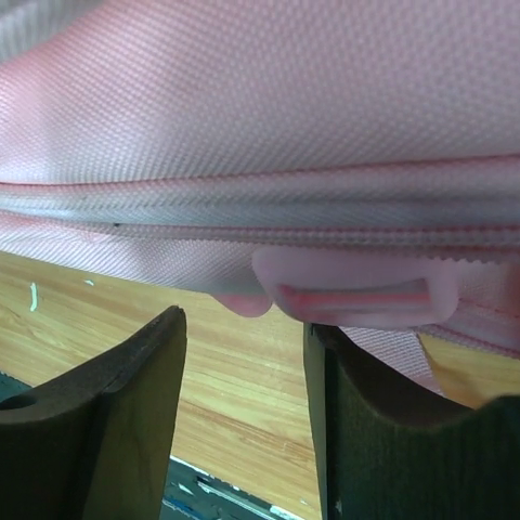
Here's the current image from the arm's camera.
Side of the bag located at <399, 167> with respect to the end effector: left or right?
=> Right
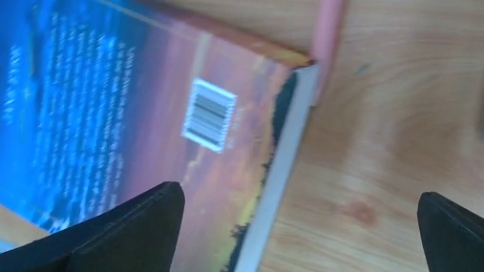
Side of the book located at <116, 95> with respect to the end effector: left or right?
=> Left
